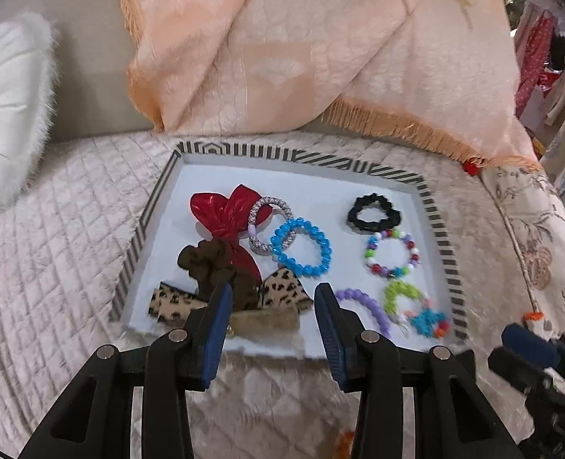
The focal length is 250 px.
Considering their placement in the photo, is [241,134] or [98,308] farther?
[241,134]

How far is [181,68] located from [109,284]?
28.9 centimetres

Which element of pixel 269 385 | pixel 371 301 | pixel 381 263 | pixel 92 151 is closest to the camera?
pixel 269 385

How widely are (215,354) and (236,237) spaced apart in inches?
6.44

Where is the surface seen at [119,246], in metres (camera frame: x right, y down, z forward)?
(-0.179, 0.018, 0.230)

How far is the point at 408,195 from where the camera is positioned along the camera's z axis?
1.067ft

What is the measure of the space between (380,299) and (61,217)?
40.9cm

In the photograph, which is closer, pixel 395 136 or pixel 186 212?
pixel 186 212

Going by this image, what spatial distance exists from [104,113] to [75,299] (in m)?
0.351

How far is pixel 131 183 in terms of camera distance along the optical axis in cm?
28.2

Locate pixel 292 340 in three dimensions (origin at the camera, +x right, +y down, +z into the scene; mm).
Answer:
(10, 96, 201)

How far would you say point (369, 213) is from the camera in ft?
0.966

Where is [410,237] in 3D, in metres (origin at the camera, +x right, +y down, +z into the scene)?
(0.155, 0.009, 0.273)

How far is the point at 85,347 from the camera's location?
162mm

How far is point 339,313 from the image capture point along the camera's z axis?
9.2 centimetres

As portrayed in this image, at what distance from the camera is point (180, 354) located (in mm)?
68

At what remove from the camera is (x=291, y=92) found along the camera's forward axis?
1.018 ft

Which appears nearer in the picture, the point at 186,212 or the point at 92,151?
the point at 186,212

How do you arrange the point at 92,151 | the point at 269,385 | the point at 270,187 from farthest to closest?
the point at 92,151, the point at 270,187, the point at 269,385

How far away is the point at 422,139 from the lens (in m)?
0.388

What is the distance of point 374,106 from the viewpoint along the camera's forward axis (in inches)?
12.93

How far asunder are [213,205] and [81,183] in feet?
0.781

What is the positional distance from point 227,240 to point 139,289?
0.101m
